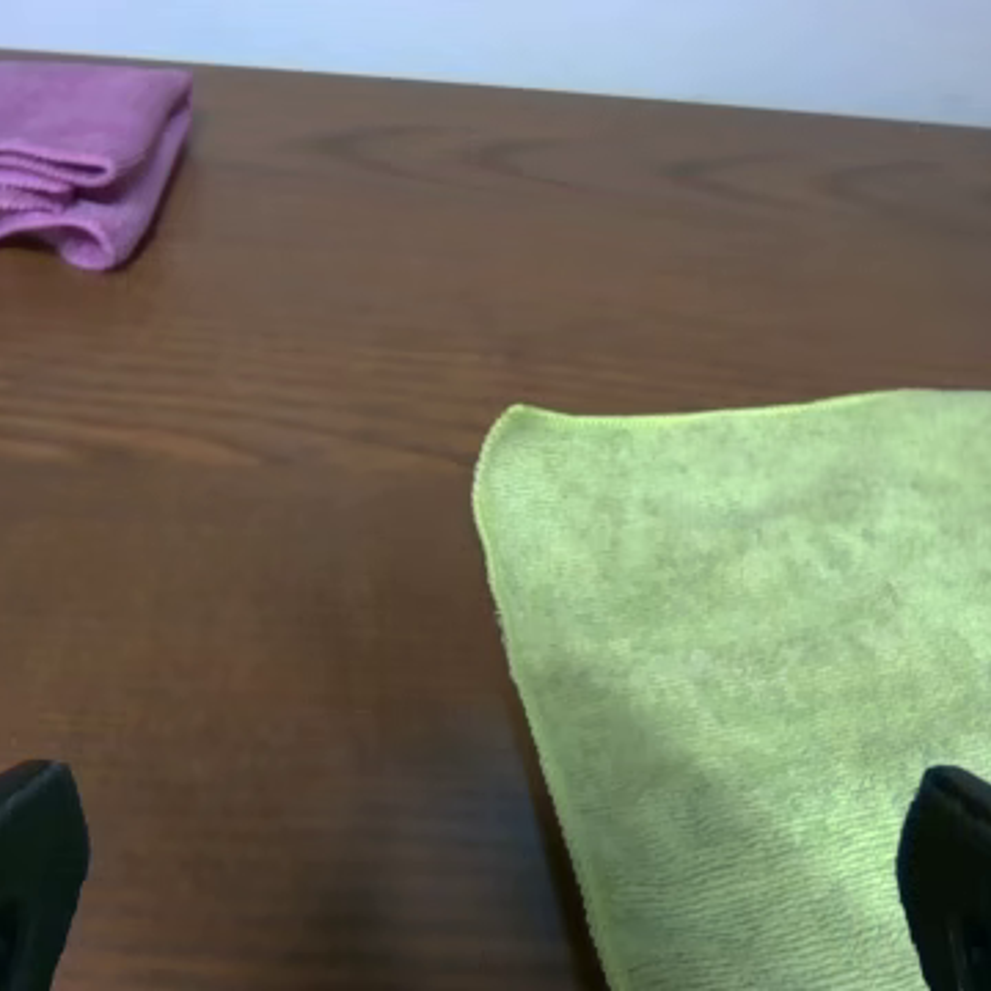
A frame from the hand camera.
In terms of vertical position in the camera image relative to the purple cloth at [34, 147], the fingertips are further down.
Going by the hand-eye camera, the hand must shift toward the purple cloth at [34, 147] up.
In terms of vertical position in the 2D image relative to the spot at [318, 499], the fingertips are further down.
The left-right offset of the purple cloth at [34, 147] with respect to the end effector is 0.186 metres to the left.
